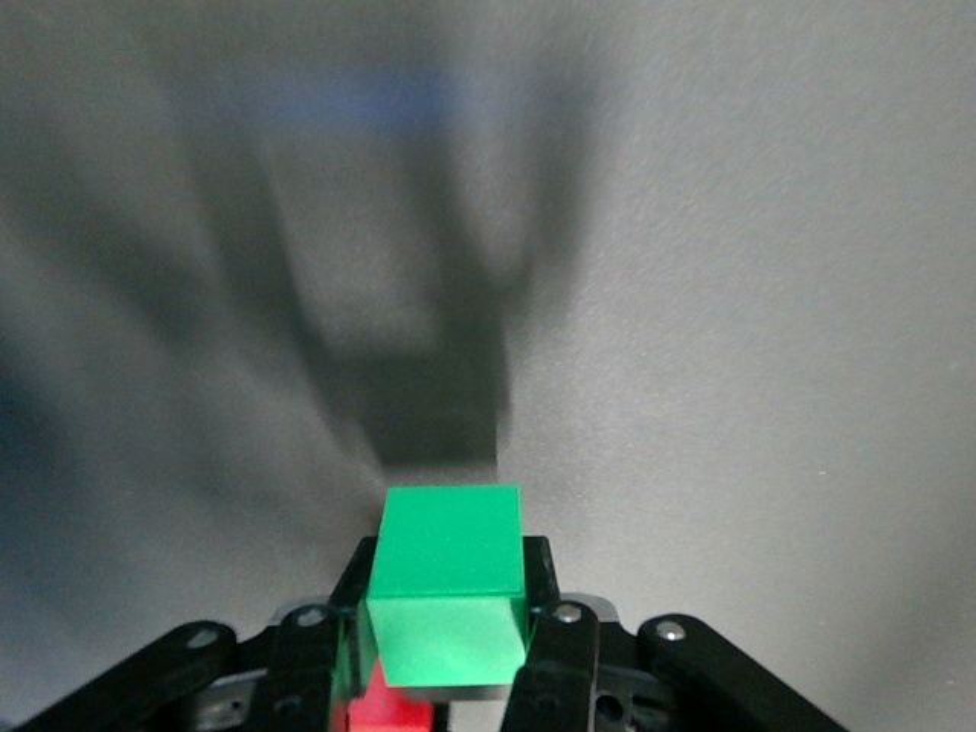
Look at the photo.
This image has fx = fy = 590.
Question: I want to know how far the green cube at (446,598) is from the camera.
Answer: 12.8 centimetres from the camera.

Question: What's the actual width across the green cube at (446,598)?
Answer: I'd say 3.4 centimetres.

